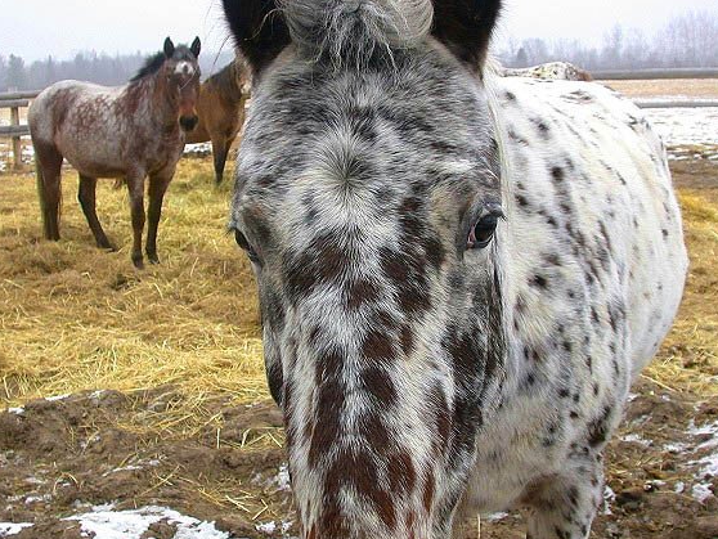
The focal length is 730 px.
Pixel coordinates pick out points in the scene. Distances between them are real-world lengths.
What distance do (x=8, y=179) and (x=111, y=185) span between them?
206 cm

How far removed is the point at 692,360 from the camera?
5.25 meters

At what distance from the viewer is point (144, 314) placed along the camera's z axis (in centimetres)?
661

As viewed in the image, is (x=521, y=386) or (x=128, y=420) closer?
(x=521, y=386)

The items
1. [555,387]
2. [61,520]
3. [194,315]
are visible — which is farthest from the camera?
[194,315]

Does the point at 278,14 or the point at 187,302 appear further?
the point at 187,302

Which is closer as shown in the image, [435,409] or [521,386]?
[435,409]

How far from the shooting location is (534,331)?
86.7 inches

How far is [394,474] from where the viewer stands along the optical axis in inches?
55.4

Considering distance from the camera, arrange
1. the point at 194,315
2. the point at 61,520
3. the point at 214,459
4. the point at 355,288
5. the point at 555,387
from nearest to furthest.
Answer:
the point at 355,288 → the point at 555,387 → the point at 61,520 → the point at 214,459 → the point at 194,315

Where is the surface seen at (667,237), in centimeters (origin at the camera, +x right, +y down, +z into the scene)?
(137, -14, 329)

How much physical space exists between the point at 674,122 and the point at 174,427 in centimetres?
2261

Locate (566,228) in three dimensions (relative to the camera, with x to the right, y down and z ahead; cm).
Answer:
(68, -14, 243)

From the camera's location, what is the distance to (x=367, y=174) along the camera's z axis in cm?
156

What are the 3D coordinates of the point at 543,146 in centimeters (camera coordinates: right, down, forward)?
(66, -44, 264)

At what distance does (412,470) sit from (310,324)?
348 mm

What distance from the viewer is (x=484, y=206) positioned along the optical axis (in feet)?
5.32

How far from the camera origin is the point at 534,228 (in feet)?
7.68

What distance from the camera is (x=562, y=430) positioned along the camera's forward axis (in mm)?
2293

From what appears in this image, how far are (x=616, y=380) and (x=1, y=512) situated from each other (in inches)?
115

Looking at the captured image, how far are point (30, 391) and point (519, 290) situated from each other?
4140 millimetres

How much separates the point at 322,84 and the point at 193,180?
36.1ft

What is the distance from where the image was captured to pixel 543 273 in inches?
89.7
